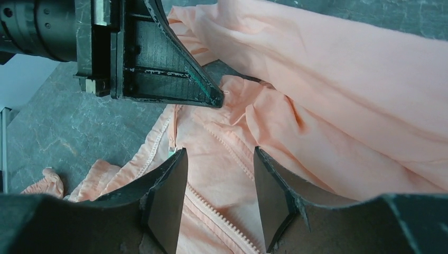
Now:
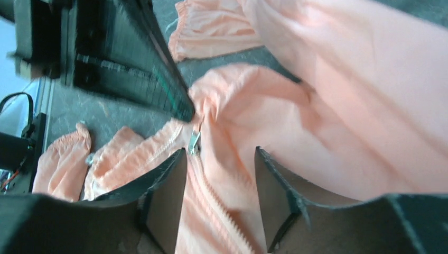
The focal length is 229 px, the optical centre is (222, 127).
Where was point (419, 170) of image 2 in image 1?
[358, 126]
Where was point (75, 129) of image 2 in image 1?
[41, 177]
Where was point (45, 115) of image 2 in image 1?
[2, 171]
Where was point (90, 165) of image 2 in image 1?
hidden
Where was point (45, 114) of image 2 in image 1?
[1, 170]
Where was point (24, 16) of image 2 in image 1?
moved
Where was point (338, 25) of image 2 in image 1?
[274, 29]
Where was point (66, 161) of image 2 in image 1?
hidden
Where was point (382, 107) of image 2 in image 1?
[320, 85]
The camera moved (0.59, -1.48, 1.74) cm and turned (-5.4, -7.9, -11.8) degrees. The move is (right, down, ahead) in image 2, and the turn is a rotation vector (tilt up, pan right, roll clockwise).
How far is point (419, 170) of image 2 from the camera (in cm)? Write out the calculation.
Match in image 1: (358, 126)
Lens distortion: small
Without the rotation = (358, 126) rotated by (5.4, 7.9, 11.8) degrees = (404, 137)
Disparity in y = 137 − 170 = -33 px
Pixels from centre = 137 − 127 = 10 px
Depth = (focal length × move down − pixels from centre × move ahead) ÷ disparity = (229 × (-1.48) − 10 × 1.74) ÷ (-33) = (-338.92 − 17.4) ÷ (-33) = -356.32 ÷ (-33) = 10.8 cm
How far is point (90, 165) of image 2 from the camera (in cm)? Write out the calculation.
Match in image 1: hidden, so can't triangulate
Depth ≈ 31.4 cm
